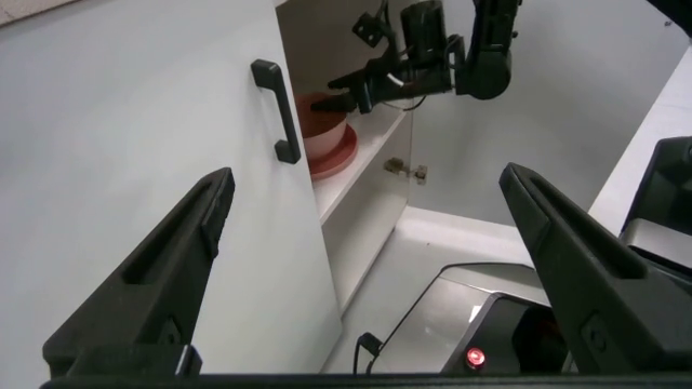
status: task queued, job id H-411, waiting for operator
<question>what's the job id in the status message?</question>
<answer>the job id is H-411.</answer>
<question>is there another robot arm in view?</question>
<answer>yes, near the top</answer>
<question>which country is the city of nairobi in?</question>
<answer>kenya</answer>
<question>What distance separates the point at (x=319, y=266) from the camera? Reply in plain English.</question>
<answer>Close to 50.1cm.</answer>
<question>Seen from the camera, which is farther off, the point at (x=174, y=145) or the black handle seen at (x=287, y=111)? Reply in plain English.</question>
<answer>It would be the black handle seen at (x=287, y=111).</answer>
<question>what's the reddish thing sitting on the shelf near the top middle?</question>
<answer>a plant pot on a saucer</answer>
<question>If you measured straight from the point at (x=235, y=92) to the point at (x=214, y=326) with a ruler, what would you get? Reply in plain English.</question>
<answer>That's roughly 20.2cm.</answer>
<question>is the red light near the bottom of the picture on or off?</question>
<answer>it looks lit up.</answer>
